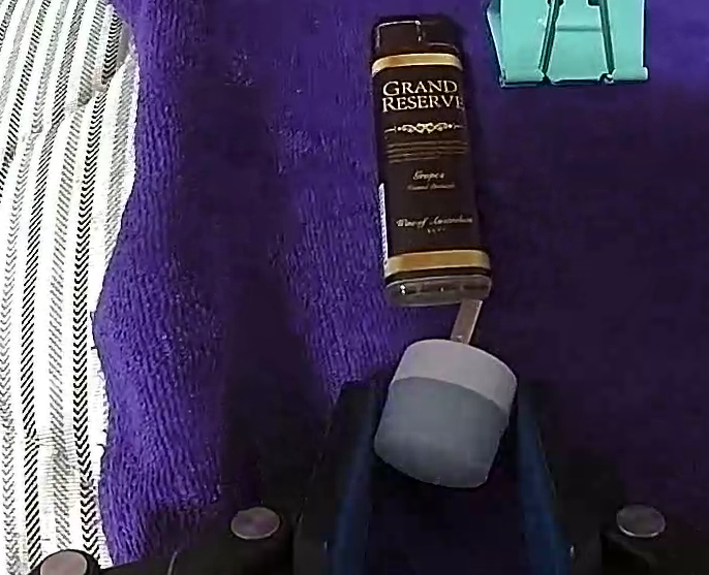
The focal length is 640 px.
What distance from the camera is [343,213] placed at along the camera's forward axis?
0.474 feet

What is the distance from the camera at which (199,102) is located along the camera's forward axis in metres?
0.134

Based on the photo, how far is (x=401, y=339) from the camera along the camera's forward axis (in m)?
0.134

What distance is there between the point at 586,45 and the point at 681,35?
0.041 meters

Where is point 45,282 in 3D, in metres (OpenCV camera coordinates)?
(-0.081, 0.000, 0.153)

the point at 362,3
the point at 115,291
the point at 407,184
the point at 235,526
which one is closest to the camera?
the point at 235,526

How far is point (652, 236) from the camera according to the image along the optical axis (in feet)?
0.456

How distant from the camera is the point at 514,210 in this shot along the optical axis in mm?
144

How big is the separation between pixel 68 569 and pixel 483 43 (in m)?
0.155

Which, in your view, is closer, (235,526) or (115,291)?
(235,526)

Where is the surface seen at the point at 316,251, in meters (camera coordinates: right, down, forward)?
(-0.008, -0.008, 0.141)

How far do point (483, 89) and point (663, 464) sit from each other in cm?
10.2

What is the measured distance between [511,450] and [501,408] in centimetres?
1.6

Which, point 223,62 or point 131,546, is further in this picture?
point 223,62

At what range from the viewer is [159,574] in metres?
0.078

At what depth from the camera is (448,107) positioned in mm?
146

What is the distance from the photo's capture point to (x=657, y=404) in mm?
125

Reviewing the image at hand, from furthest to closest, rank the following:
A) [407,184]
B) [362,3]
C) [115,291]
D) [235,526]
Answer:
1. [362,3]
2. [407,184]
3. [115,291]
4. [235,526]

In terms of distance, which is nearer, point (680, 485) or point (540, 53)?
point (680, 485)

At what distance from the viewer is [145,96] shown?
0.421ft

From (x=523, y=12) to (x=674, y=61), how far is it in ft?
0.168

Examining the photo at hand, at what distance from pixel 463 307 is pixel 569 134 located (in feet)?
0.183

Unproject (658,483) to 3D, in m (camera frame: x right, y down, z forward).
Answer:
(0.062, 0.043, 0.118)
